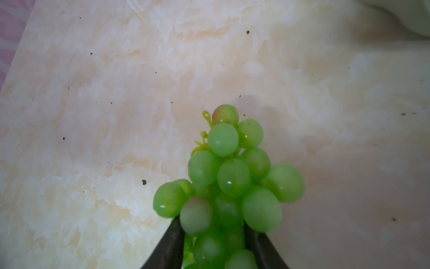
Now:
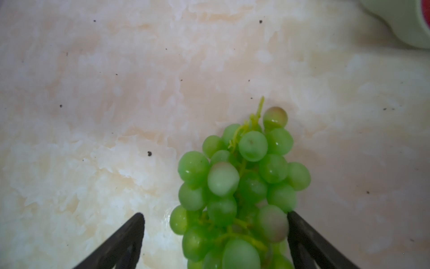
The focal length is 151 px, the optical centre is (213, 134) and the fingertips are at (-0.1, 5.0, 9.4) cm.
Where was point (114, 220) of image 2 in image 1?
[113, 255]
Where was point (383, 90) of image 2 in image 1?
[398, 91]
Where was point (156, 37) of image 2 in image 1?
[146, 61]
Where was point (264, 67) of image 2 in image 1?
[255, 80]
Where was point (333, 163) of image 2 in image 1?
[344, 183]
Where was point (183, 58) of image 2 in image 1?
[172, 79]
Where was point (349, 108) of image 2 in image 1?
[357, 117]
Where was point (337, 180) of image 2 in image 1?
[351, 204]
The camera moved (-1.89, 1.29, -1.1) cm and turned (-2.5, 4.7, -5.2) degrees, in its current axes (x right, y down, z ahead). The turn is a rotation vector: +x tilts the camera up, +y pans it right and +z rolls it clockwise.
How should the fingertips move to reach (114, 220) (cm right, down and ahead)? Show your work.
Same point in image 1: (113, 255)
Lens distortion: small
Without the rotation = (113, 255) rotated by (2.5, -4.7, 5.2) degrees = (87, 241)
Disparity in x = 87 - 114 = -27 px
Pixels from centre = 87 - 213 = -126 px
Depth = (focal length * move right - pixels from centre * move ahead) / disparity = (151 * (-1.89) - (-126) * (-1.1)) / (-27) = (-285.39 - 138.6) / (-27) = -423.99 / (-27) = 15.7 cm
Right of the camera ≈ -10.3 cm
Down from the camera ≈ 8.4 cm
From the fingertips = (right, down, depth) - fingertips = (-10.3, 8.4, 15.7) - (-0.1, 5.0, 9.4) = (-10.2, 3.4, 6.3) cm
Is that point where the fingertips would close? no
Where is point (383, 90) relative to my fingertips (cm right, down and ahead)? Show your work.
Same point in image 1: (398, 91)
Lens distortion: small
Without the rotation = (398, 91) rotated by (2.5, -4.7, 5.2) degrees = (374, 103)
Disparity in y = 103 - 90 = 13 px
Pixels from centre = 103 - 134 = -31 px
Depth = (focal length * move down - pixels from centre * move ahead) / disparity = (151 * 1.29 - (-31) * (-1.1)) / 13 = (194.79 - 34.1) / 13 = 160.69 / 13 = 12.4 cm
Right of the camera ≈ 14.0 cm
Down from the camera ≈ -3.4 cm
From the fingertips = (right, down, depth) - fingertips = (14.0, -3.4, 12.4) - (-0.1, 5.0, 9.4) = (14.1, -8.4, 3.0) cm
Is that point where the fingertips would close? no
